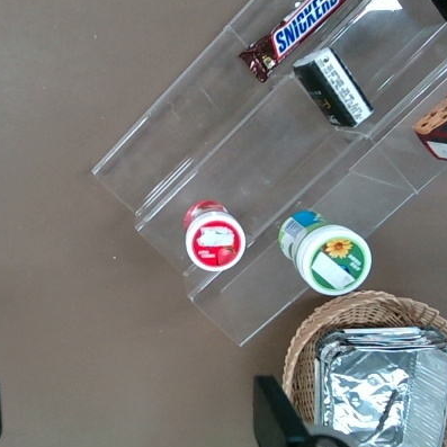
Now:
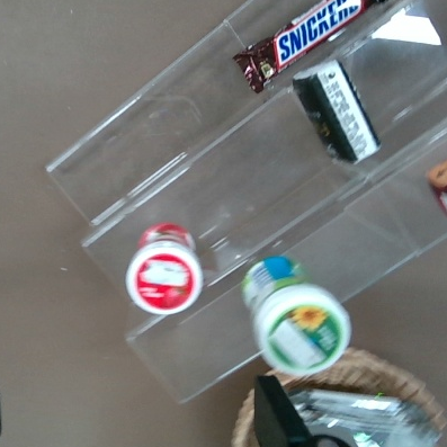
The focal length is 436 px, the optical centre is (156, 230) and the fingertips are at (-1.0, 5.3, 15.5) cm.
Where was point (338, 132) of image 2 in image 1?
[337, 104]
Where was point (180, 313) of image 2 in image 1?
[232, 268]
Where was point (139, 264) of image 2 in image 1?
[194, 232]
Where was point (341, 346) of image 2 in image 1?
[366, 266]
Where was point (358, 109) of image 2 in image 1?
[351, 83]
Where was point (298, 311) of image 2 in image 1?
[330, 244]
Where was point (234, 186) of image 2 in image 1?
[257, 161]
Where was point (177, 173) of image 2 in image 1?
[208, 158]
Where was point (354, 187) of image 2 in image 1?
[356, 147]
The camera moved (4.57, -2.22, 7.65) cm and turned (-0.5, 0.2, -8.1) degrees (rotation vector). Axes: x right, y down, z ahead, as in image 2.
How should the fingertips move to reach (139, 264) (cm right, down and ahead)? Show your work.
In image 1: (194, 232)
Lens distortion: small
With the camera's turn undone = (194, 232) rotated by (0.5, -0.2, 8.1) degrees = (192, 233)
Parallax in x = 192 - 139 = 53 px
Pixels from centre = 192 - 156 = 36 px
Depth = (focal length * move right - pixels from centre * move ahead) / parallax = (436 * 4.57 - 36 * 7.65) / 53 = (1992.52 - 275.4) / 53 = 1717.12 / 53 = 32.4 cm
Right of the camera = (x - centre x) * depth / focal length = (139 - 156) * 32.4 / 436 = -1.3 cm
Down from the camera = (y - centre y) * depth / focal length = (264 - 230) * 32.4 / 436 = 2.5 cm
Offset = (right, down, depth) - fingertips = (-1.3, 2.5, 32.4) - (-1.0, 5.3, 15.5) = (-0.3, -2.8, 16.9) cm
Would closing now pinch that exact spot? no
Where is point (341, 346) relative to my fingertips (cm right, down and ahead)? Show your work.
In image 1: (366, 266)
Lens distortion: small
With the camera's turn undone = (366, 266) rotated by (0.5, -0.2, 8.1) degrees = (357, 291)
Parallax in y = 291 - 346 = -55 px
Pixels from centre = 291 - 230 = 61 px
Depth = (focal length * move down - pixels from centre * move ahead) / parallax = (436 * (-2.22) - 61 * 7.65) / (-55) = (-967.92 - 466.65) / (-55) = -1434.57 / (-55) = 26.1 cm
Right of the camera ~ 11.3 cm
Down from the camera ~ 7.0 cm
Offset = (right, down, depth) - fingertips = (11.3, 7.0, 26.1) - (-1.0, 5.3, 15.5) = (12.3, 1.7, 10.6) cm
Would closing now pinch that exact spot? no
